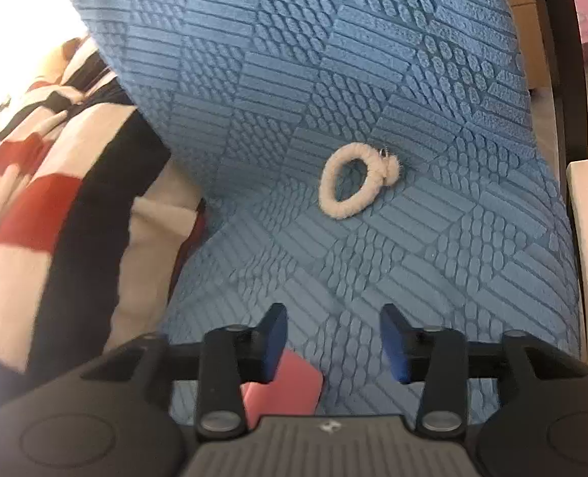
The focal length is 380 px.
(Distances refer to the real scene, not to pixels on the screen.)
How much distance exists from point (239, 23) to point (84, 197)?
22.6 centimetres

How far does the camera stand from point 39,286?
0.285 metres

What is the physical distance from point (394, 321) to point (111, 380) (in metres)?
0.080

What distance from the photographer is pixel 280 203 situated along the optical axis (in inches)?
14.14

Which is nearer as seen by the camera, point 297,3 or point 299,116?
point 297,3

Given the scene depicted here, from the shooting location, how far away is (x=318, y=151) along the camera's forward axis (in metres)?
0.328

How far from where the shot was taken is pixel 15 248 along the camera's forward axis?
29.0cm

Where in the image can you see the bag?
(291, 386)

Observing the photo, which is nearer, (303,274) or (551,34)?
(551,34)

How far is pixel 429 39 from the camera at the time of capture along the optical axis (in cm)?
21.6

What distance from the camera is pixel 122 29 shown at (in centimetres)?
28.1

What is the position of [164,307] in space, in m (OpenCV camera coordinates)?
(-0.136, 0.072, 0.370)

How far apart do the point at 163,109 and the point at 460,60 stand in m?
0.271

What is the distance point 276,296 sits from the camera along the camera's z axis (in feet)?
0.971

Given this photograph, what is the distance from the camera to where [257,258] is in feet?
1.094

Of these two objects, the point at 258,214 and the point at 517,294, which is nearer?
the point at 517,294

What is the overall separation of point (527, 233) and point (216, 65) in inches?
10.72

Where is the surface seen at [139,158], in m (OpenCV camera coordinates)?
(-0.172, -0.086, 0.383)
